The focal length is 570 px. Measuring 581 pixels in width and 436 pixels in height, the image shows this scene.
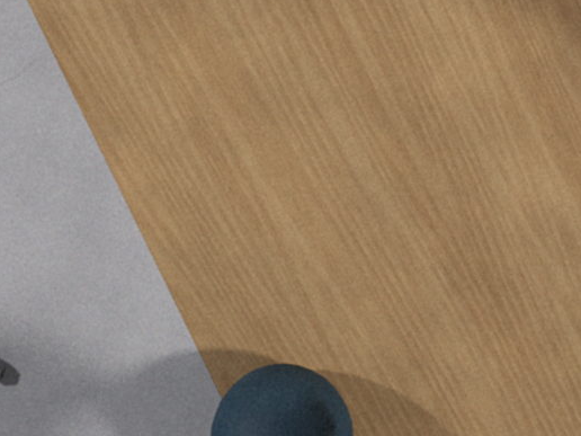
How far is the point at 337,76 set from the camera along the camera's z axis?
0.222 metres

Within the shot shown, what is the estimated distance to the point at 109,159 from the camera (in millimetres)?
234

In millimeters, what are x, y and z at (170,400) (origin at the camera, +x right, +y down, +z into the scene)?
(-54, 82, 258)

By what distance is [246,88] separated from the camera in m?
0.225

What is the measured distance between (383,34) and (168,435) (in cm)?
19.8

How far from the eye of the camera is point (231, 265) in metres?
0.242

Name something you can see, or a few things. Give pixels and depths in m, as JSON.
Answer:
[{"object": "ball", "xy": [282, 428], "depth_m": 0.202}]

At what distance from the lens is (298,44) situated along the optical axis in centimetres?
22.0

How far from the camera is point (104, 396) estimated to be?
0.849 feet

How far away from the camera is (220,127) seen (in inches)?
9.00

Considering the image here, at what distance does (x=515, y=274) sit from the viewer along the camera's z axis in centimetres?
23.7

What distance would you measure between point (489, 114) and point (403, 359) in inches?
4.34

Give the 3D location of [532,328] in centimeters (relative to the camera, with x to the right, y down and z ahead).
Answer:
(10.4, 4.7, 24.3)

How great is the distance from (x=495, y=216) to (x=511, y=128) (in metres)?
0.036
